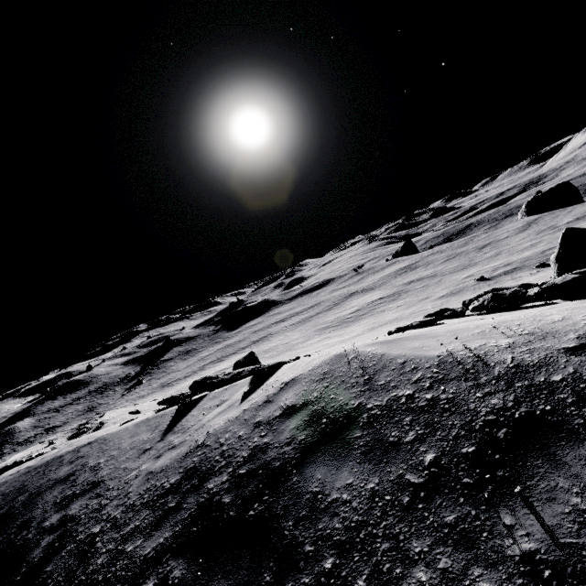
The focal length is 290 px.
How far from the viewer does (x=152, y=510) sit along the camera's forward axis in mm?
4738

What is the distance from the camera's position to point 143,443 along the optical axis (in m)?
8.42

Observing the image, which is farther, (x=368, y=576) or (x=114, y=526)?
(x=114, y=526)

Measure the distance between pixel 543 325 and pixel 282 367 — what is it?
578 cm

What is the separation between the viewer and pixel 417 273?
224ft

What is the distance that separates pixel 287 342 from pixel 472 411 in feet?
163

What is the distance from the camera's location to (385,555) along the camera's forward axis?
2.40 m

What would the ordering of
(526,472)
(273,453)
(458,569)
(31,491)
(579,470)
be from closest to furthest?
(458,569) → (579,470) → (526,472) → (273,453) → (31,491)

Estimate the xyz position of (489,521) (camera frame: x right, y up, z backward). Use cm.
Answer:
(150, -174, -223)

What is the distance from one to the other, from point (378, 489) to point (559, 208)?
99.8 meters

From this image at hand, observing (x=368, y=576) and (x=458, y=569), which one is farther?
(x=368, y=576)

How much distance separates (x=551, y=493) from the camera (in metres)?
2.18

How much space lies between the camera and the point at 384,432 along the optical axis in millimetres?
3549

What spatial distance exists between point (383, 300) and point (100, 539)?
53.2m

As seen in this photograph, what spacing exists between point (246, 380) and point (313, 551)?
6.85m

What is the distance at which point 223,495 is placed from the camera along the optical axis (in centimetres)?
408

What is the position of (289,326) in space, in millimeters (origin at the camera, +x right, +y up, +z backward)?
(-800, -8341, -73125)

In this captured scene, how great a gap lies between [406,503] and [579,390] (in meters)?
1.93

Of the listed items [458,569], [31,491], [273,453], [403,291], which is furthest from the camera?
[403,291]

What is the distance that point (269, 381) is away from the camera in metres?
7.43

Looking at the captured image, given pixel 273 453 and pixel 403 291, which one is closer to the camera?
pixel 273 453

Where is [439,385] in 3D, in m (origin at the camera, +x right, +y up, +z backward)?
(1.87, -1.19, -3.74)

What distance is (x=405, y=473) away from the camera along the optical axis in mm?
2938
